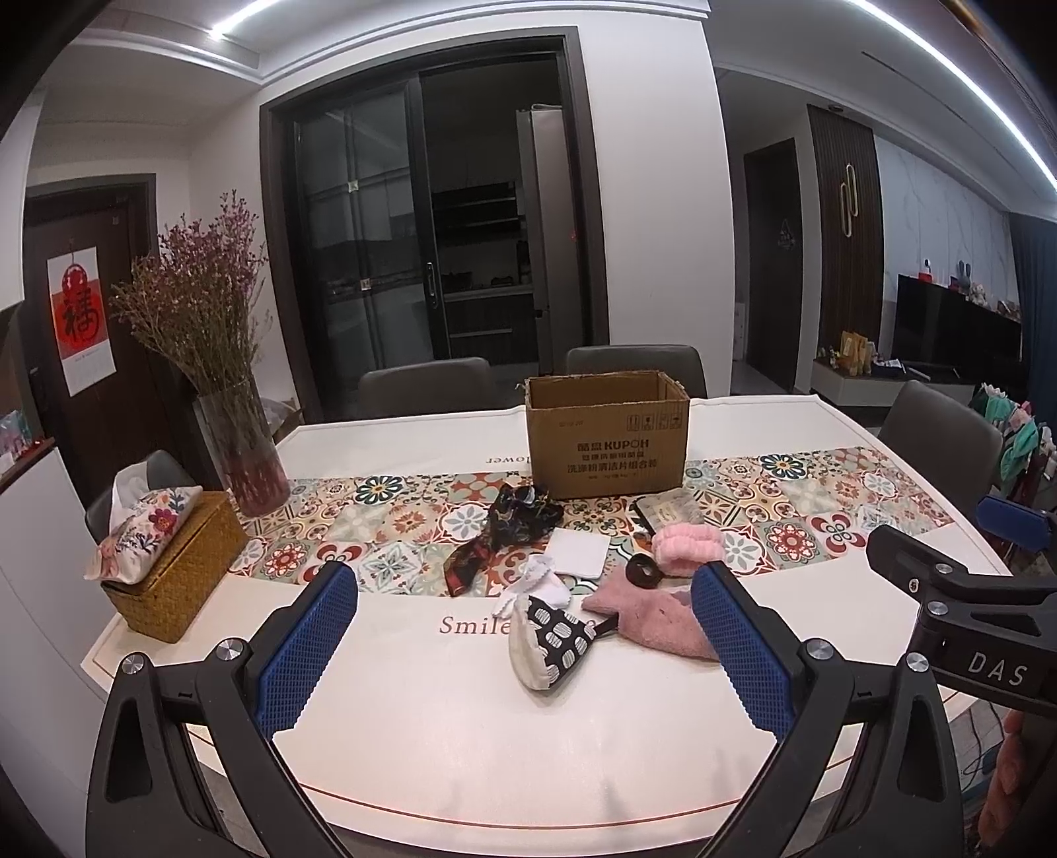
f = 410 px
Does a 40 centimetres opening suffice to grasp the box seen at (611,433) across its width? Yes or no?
Yes.

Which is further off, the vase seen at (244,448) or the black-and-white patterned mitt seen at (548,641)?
vase

